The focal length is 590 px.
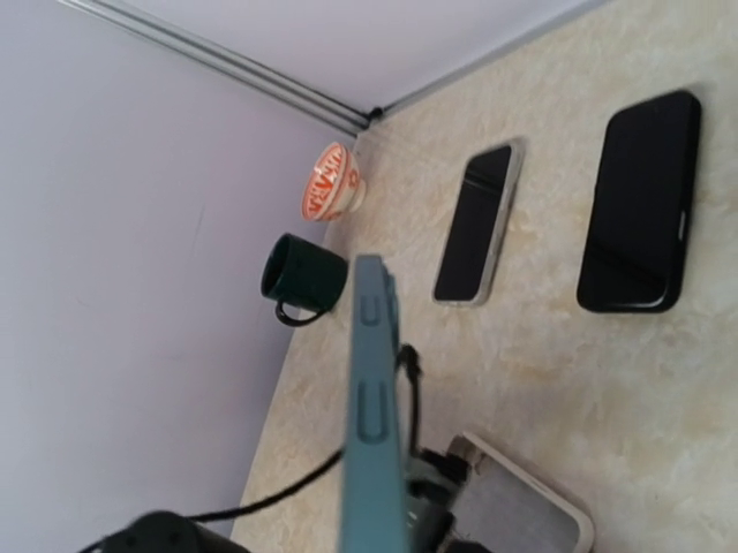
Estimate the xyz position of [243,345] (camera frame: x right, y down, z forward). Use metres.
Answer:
(-0.180, 0.103, 0.873)

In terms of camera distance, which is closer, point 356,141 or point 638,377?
point 638,377

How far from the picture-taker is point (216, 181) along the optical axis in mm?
863

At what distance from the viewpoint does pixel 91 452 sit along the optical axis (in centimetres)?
76.8

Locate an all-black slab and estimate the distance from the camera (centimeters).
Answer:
(640, 201), 35.5 centimeters

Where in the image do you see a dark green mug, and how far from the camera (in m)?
(303,275), 0.725 m

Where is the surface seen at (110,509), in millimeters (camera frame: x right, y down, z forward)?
(-364, 335, 774)

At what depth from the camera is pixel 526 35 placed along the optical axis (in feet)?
1.926

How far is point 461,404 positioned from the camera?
0.465m

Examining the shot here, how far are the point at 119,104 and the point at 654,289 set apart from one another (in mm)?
756

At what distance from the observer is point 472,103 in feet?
2.044

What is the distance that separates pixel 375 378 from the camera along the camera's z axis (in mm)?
95

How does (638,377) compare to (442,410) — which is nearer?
(638,377)

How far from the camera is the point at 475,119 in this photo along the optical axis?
60.5 cm

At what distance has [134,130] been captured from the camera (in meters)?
0.811

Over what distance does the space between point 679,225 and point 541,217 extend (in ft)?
0.474

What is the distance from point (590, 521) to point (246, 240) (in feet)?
2.210

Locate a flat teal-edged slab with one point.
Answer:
(370, 393)

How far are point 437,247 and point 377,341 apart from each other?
48.3 cm

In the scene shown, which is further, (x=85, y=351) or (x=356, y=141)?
(x=356, y=141)
